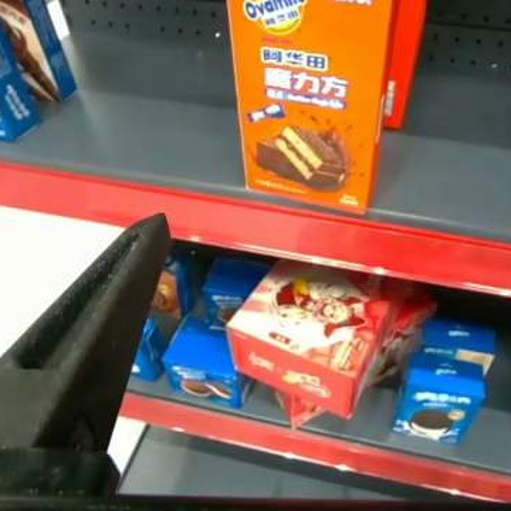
1. Is the blue cookie box at pixel [443, 385] more than 4 centimetres wide, edge to edge? True or false?
True.
2. closest to cam between the orange cardboard box at pixel [310, 43] and the blue cookie box at pixel [443, 385]?
The orange cardboard box.
3. Based on this photo, what's the distance between the orange cardboard box at pixel [310, 43] and the blue cookie box at pixel [443, 385], in cm? Roughly is fine. Don't use digits.
Forty-five centimetres.
